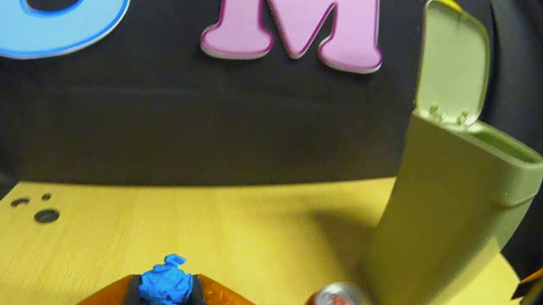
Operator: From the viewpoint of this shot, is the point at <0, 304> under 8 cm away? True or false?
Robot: false
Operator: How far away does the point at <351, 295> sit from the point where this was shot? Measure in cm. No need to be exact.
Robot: around 24 cm
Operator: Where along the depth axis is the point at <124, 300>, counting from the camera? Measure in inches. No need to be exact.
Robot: around 4 in
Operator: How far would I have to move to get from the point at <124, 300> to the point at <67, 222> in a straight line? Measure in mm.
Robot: around 403 mm
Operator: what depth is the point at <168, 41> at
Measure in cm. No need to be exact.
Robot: around 38 cm
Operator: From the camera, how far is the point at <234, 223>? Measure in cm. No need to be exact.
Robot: around 48 cm
